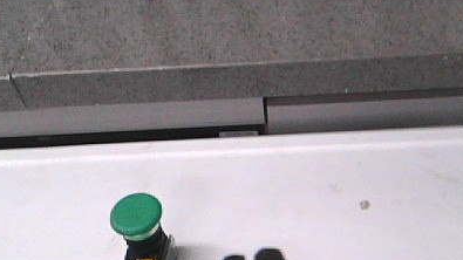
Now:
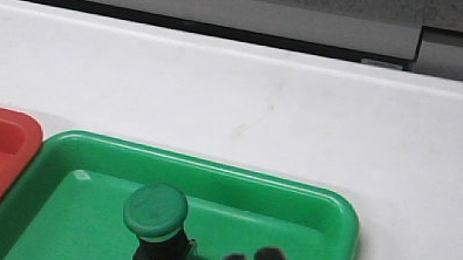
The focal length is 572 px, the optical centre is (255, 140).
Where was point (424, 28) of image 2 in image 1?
[265, 98]
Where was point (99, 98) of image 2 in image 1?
out of view
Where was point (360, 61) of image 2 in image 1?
[218, 135]
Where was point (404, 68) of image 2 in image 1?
[260, 132]
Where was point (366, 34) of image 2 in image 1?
[215, 112]
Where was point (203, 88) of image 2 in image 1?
[71, 205]
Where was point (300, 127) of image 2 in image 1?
[174, 220]
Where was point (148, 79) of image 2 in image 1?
[12, 210]
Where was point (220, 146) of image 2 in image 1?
out of view
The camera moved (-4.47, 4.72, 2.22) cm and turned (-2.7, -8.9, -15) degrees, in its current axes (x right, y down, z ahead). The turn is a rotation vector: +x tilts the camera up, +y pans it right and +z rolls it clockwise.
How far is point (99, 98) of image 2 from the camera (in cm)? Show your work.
Match in image 1: out of view, so can't triangulate
Depth by eye ≈ 52.1 cm
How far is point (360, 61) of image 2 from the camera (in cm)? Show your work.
Match in image 1: (218, 135)
Lens distortion: small
Corrected for the turn = (218, 135) rotated by (2.7, 8.9, 15) degrees = (312, 110)
Shift in y = 110 - 61 = 49 px
Pixels from centre = 110 - 140 = -30 px
Depth = (focal length · move down - pixels from centre · move ahead) / shift = (572 · 4.72 - (-30) · 2.22) / 49 = (2699.84 - (-66.6)) / 49 = 2766.44 / 49 = 56.5 cm
